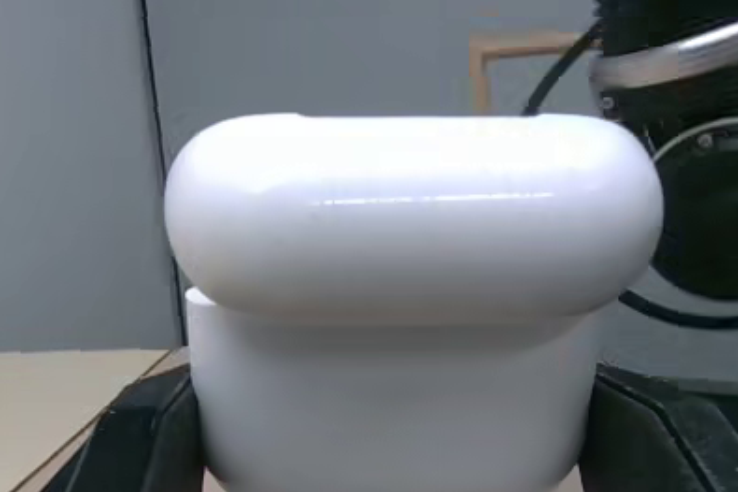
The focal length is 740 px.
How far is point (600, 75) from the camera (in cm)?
27.0
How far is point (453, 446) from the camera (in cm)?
8.7
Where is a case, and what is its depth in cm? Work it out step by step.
Pixel: (413, 318)
Endpoints: (187, 316), (595, 316)
Apparent span = 595 − 187 = 408 px
Actual span ≈ 4.5 cm
Distance from the camera = focal length × actual span / apparent span = 740 × 4.5 / 408 = 8.2 cm
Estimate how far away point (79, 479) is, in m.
0.069
